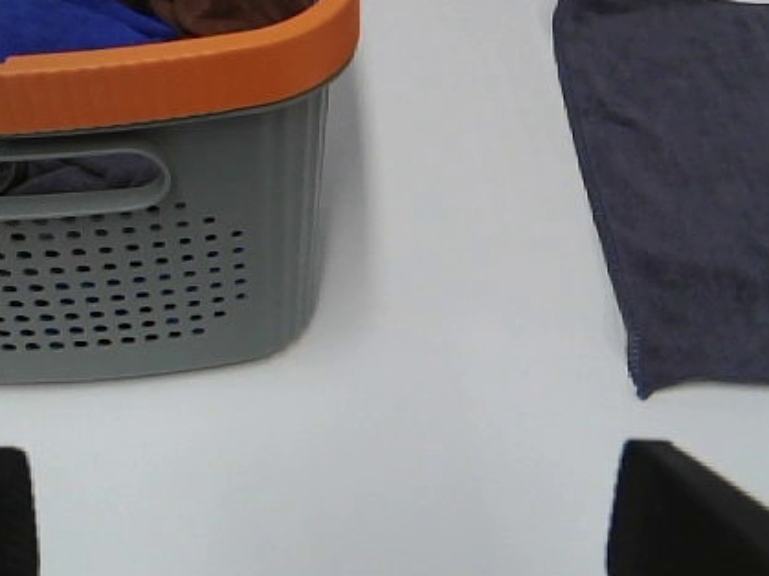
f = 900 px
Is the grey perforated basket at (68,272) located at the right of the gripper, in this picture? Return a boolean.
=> False
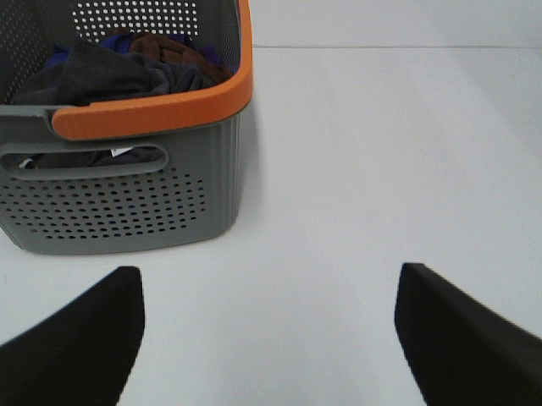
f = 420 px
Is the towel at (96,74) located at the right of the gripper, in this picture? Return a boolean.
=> False
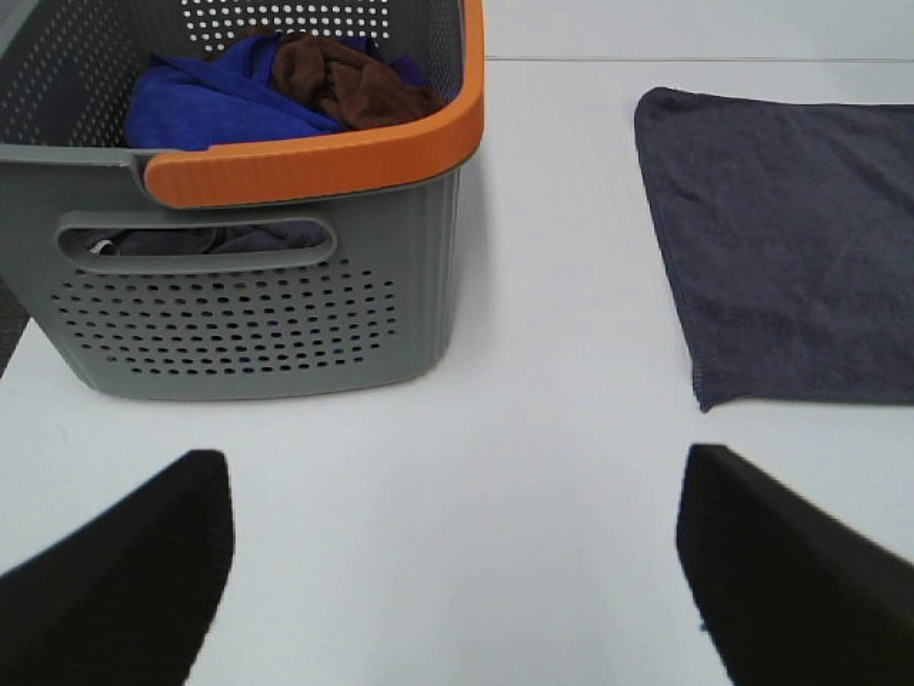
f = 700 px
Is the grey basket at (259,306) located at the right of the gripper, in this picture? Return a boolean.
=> False
